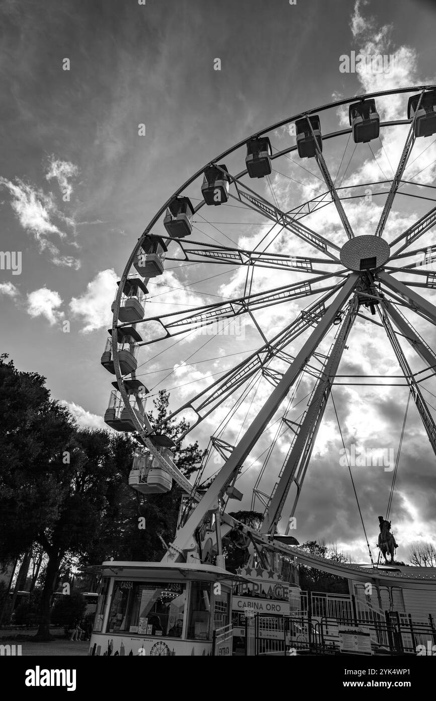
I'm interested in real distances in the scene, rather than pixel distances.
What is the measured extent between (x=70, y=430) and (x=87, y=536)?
23.0 feet

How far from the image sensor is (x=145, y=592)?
455 inches

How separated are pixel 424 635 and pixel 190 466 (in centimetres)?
2213

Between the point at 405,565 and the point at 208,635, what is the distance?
1378 centimetres

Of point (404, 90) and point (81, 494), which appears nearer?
point (404, 90)

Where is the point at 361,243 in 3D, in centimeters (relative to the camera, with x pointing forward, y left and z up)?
(1828, -583, 435)

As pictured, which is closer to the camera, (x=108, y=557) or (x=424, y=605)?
(x=424, y=605)

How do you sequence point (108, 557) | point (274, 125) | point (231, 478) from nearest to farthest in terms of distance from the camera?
point (231, 478) < point (274, 125) < point (108, 557)

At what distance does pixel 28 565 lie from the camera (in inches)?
1882

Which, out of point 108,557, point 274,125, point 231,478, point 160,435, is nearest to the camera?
point 231,478

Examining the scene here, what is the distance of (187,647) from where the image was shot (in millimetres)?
10445

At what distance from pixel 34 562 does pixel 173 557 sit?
140 feet

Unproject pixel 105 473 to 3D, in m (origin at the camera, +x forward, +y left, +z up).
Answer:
(32.38, 8.11, -8.84)

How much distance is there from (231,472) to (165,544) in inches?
117

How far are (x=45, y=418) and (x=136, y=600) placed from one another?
60.3 ft

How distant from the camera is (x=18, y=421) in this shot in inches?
975

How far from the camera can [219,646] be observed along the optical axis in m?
10.9

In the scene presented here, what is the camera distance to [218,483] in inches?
571

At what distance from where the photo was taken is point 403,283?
17312 mm

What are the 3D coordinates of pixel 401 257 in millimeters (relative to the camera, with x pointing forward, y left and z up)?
(17625, -7200, 3645)

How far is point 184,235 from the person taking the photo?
21.5 meters

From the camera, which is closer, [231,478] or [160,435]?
[231,478]

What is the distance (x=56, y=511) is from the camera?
82.8 ft
